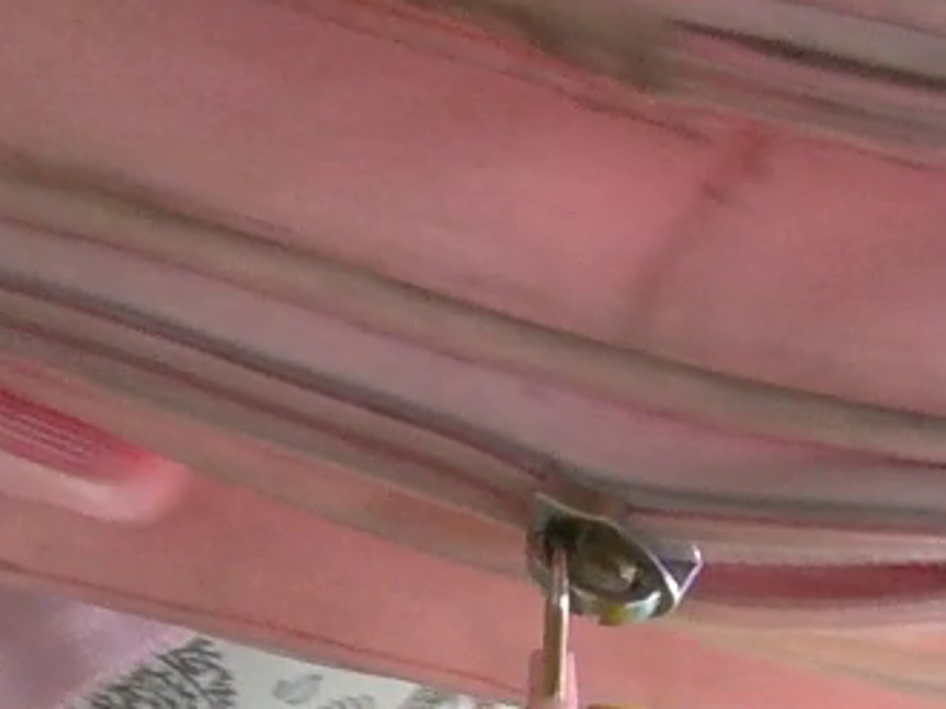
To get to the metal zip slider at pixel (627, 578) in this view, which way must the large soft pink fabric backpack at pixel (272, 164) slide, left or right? right
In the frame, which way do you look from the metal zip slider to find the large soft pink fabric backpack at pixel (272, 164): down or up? up
